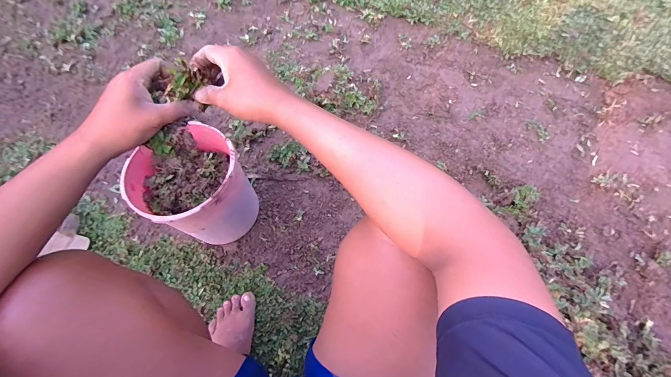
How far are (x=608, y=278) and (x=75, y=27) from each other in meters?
1.857

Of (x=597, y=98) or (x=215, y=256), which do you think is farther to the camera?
(x=597, y=98)

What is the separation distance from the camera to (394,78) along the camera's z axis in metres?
1.053

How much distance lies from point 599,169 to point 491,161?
0.320m

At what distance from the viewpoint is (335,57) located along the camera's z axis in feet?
3.581

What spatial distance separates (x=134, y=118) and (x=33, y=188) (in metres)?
0.115

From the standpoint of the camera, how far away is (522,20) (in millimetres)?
1104

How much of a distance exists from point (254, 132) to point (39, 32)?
974mm

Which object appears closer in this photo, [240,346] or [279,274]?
[240,346]

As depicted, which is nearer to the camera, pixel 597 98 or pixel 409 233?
pixel 409 233

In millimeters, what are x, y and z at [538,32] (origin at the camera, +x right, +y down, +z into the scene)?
(719, -553, 1083)

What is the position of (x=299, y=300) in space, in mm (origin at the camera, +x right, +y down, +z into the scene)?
(-88, 280, 778)

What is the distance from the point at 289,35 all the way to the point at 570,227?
1085 mm

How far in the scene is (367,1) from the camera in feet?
3.844

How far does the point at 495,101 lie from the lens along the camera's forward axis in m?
1.001

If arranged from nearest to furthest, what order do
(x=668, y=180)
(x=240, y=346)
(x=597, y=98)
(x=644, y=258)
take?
(x=240, y=346) → (x=644, y=258) → (x=668, y=180) → (x=597, y=98)

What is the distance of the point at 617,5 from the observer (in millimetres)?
1121

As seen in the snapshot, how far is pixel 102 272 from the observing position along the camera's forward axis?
36.8 cm

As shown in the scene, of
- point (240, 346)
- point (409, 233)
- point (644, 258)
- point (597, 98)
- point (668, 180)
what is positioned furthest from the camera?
point (597, 98)

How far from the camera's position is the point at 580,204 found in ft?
2.815

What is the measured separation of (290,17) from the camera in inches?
46.11

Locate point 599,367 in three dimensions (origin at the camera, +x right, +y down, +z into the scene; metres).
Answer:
(0.517, 0.350, 0.594)

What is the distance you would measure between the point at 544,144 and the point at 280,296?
34.87 inches
